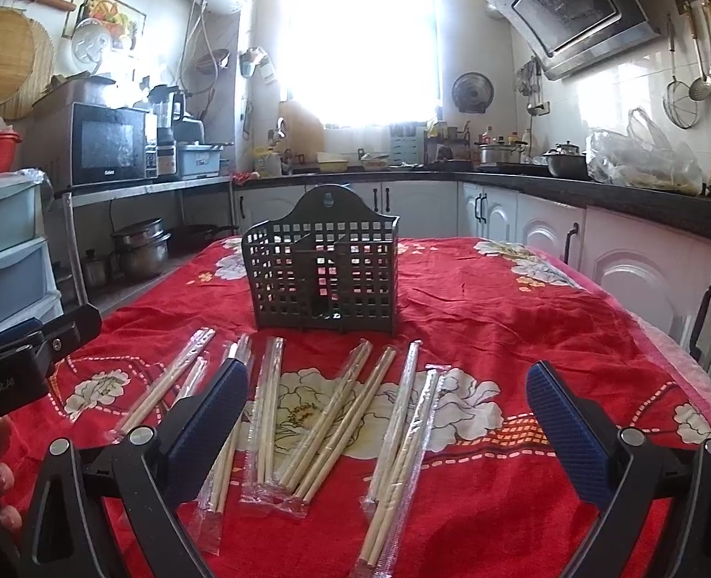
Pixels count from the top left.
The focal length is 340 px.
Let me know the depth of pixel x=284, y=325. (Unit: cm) 41.0 cm
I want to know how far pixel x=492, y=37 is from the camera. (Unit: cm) 183.1 cm
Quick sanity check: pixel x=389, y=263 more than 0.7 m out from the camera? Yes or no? no
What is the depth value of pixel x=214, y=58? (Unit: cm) 165.6 cm
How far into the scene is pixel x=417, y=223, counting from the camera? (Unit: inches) 70.6 in
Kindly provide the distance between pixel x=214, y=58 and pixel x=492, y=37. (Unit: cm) 193.2 cm
